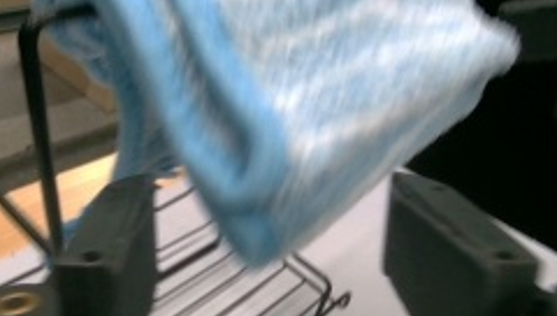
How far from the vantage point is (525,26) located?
21.9 centimetres

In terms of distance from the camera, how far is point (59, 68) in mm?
1878

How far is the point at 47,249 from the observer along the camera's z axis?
0.451ft

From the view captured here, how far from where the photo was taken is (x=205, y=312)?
0.370 meters

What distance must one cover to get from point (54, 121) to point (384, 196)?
4.615ft

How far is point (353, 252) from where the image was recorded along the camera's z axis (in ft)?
1.517

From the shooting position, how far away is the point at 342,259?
0.451m

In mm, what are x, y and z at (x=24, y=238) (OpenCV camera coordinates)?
(-222, 70, 415)

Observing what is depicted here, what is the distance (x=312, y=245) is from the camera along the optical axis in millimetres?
459

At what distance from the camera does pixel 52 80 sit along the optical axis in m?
1.855

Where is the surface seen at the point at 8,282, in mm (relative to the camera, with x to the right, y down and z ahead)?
(-204, 94, 354)

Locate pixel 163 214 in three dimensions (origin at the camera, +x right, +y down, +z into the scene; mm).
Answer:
(-105, 52, 448)

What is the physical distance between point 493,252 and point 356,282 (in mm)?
371

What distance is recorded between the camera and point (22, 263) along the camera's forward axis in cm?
37.0
